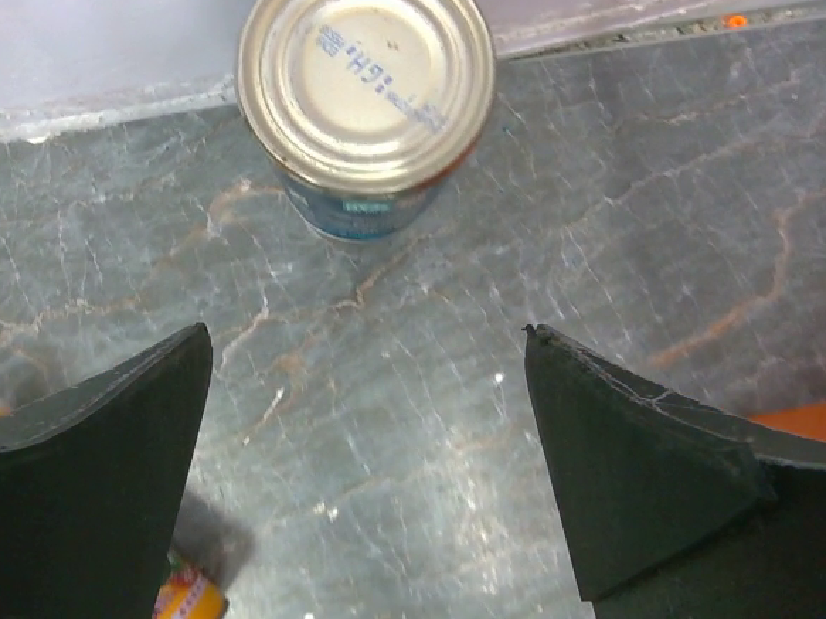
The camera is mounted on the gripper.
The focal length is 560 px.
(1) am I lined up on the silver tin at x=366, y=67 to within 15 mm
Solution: No.
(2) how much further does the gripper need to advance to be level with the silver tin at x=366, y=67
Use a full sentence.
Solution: The silver tin at x=366, y=67 lies ahead of the gripper tips, along the gripper axis, by 3 in.
